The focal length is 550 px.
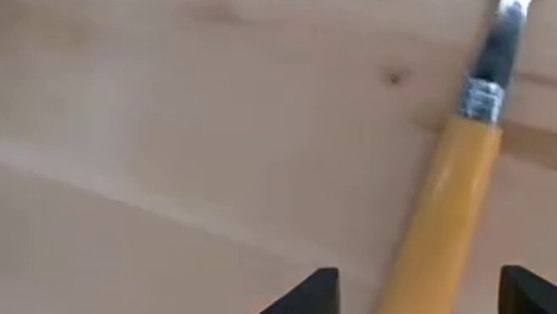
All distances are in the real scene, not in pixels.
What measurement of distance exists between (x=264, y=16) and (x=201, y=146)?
0.038 metres

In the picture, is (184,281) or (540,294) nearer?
(540,294)

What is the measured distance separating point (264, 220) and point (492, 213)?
6.1 cm

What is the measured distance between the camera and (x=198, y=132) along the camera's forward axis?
0.509ft

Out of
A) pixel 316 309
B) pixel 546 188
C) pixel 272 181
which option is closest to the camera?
pixel 316 309

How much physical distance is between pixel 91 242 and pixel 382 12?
104mm

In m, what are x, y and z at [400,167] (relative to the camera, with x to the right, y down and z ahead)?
(0.032, 0.003, 0.140)

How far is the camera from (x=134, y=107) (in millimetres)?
160

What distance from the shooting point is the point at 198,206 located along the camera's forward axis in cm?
15.7

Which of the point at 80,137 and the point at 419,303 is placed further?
the point at 80,137

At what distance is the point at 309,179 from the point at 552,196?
0.064 meters

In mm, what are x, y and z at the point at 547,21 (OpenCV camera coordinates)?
(66, -34, 127)

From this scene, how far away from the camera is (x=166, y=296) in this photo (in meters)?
0.162

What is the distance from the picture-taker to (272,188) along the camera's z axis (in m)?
0.151

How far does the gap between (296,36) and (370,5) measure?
2.1 cm

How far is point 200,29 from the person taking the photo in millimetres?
153

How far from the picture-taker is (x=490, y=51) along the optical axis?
0.129 m

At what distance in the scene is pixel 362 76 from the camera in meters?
0.142

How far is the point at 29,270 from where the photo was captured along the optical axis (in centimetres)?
17.3

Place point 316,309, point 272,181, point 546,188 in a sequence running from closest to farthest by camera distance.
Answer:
point 316,309
point 546,188
point 272,181

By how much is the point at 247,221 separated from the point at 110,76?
2.15 inches

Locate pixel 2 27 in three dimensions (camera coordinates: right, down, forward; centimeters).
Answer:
(-7.5, -3.5, 16.9)
